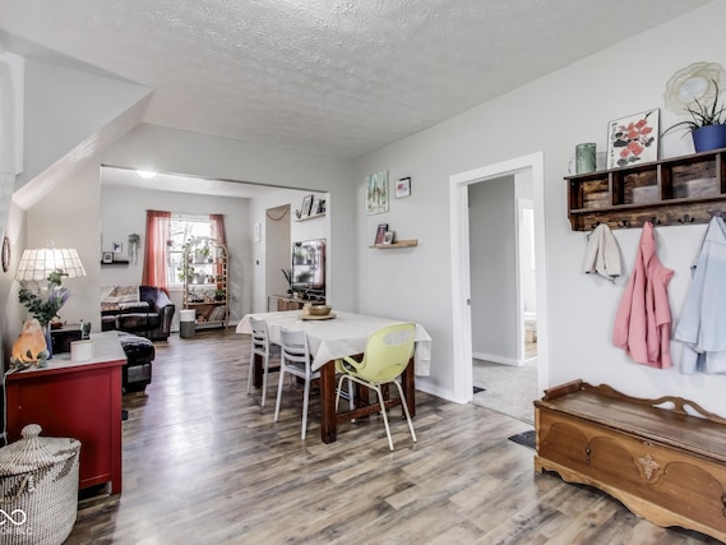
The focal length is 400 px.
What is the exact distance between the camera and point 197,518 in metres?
2.03

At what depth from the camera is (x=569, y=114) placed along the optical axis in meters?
2.65

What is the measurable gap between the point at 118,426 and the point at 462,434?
7.29 feet

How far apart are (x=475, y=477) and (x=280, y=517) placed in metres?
1.12

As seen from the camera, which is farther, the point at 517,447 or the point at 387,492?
the point at 517,447

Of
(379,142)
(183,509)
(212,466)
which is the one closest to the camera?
(183,509)

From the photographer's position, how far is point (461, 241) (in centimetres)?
356

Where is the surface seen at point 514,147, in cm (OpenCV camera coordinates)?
(119, -98, 303)

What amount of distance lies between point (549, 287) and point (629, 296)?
567 millimetres

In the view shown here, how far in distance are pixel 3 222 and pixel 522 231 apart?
4988 mm

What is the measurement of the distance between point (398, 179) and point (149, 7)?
2.64 meters

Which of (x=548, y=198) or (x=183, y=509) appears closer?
(x=183, y=509)

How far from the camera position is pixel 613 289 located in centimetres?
241

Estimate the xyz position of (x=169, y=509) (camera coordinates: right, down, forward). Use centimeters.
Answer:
(-100, 123, 211)

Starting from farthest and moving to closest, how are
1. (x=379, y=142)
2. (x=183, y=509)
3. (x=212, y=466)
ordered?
1. (x=379, y=142)
2. (x=212, y=466)
3. (x=183, y=509)

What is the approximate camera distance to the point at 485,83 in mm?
2906

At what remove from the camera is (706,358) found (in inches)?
76.7

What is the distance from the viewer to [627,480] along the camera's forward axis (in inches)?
75.9

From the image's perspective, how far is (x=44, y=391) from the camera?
2.13 metres

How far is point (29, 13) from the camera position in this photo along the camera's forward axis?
2.10 m

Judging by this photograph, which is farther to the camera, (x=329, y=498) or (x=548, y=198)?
(x=548, y=198)

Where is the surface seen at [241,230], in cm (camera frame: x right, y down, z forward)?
(-261, -92, 871)

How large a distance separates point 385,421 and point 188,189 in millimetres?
6587
